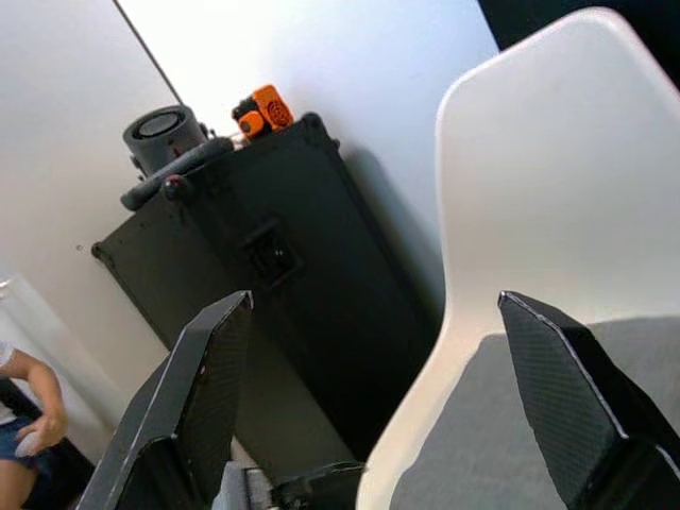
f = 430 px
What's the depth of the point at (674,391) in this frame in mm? 329 mm
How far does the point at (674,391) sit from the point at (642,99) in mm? 253 mm
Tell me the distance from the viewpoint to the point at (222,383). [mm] 83 mm
